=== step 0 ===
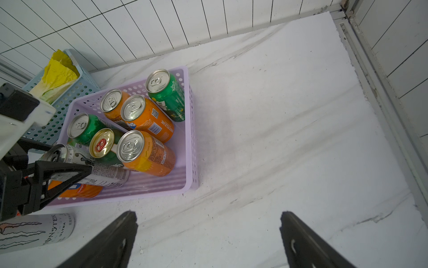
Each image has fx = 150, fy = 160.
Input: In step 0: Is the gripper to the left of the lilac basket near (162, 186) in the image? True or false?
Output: false
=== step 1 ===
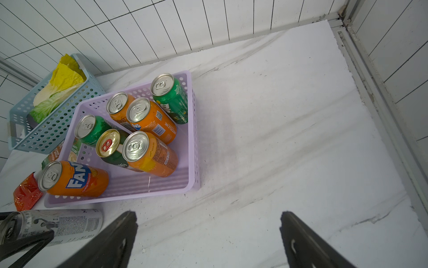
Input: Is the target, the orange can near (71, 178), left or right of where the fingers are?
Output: left
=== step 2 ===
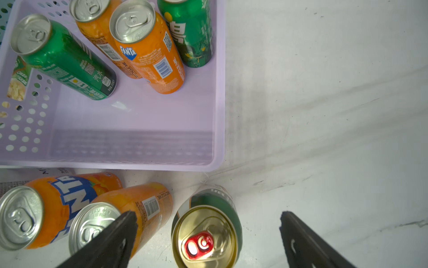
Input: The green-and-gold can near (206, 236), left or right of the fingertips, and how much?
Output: 0.002 m left
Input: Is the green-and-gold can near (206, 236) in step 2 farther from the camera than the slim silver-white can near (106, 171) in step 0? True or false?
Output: false
